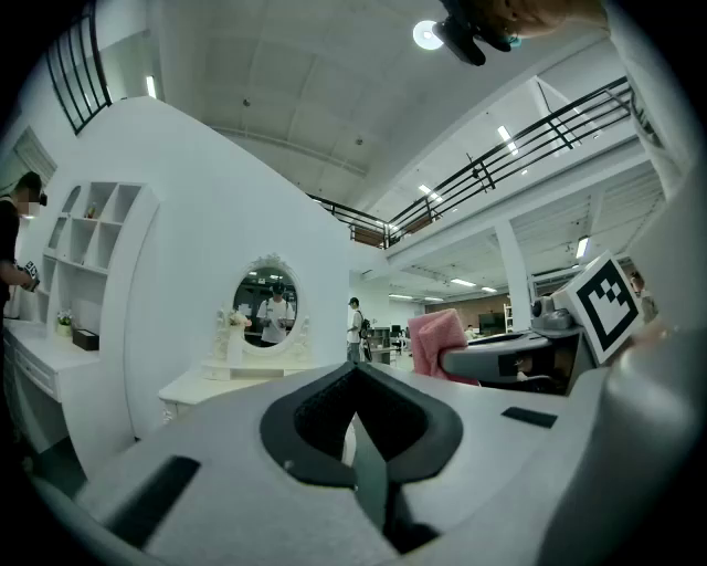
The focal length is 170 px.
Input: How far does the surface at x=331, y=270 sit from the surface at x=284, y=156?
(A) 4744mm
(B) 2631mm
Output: A
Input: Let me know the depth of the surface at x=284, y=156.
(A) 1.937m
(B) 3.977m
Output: B
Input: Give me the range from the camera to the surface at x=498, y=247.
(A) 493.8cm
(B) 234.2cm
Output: B
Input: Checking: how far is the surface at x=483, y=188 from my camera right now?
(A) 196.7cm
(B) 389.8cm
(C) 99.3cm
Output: A
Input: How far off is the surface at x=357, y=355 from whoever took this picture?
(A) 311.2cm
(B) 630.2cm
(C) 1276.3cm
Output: A
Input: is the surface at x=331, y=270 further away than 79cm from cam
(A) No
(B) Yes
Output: B
